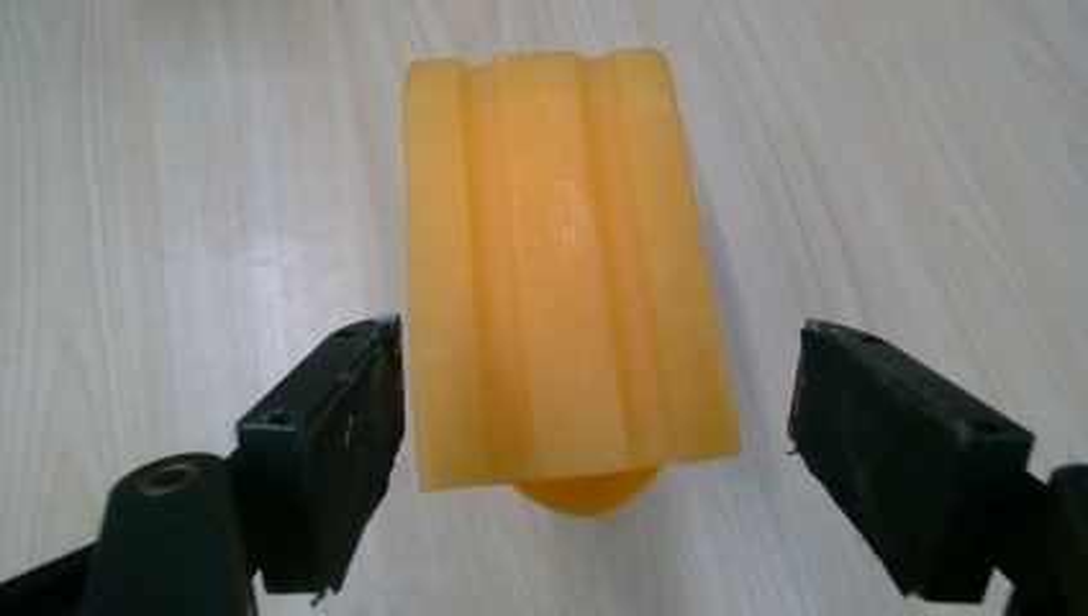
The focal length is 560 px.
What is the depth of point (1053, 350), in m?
0.222
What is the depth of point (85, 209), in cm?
22.3
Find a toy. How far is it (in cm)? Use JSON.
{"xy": [565, 263], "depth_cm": 13.1}
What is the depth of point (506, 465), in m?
0.119
